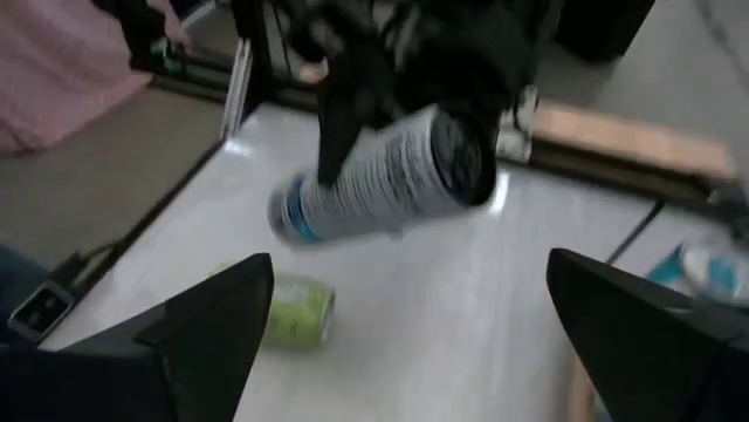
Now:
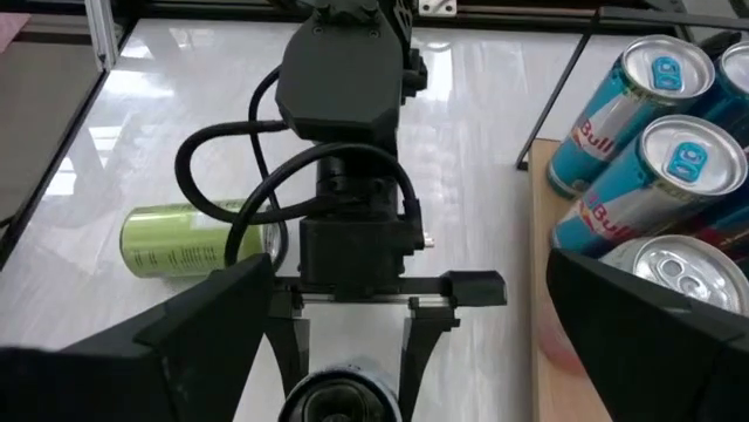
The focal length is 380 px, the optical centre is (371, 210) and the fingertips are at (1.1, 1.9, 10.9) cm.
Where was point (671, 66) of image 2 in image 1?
[728, 271]
